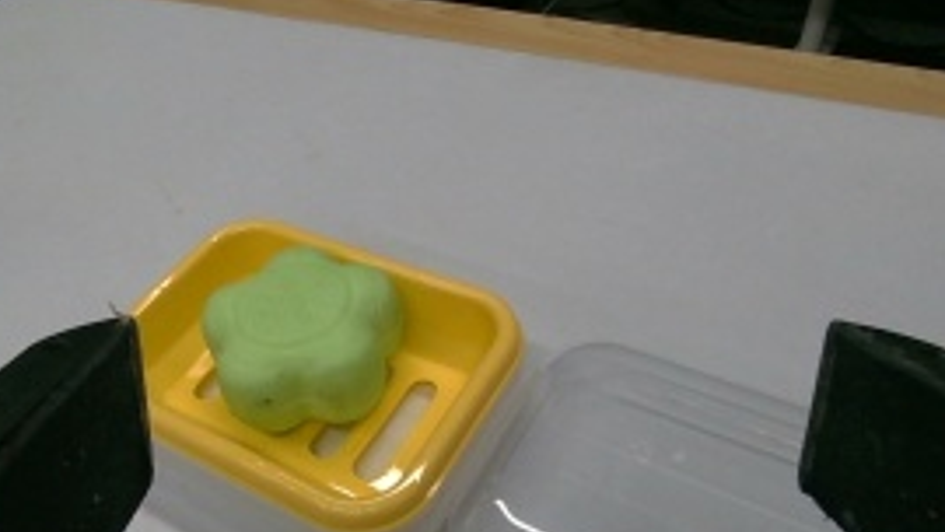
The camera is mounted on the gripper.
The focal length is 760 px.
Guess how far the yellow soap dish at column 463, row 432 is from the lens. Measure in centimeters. The camera is 21.6 cm from the yellow soap dish at column 463, row 432.
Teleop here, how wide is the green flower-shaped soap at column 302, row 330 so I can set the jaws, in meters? About 0.064 m, judging by the image.
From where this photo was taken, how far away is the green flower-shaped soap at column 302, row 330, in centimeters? 23.3 cm.
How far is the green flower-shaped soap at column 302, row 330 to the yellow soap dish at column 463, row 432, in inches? That's roughly 2.3 in.
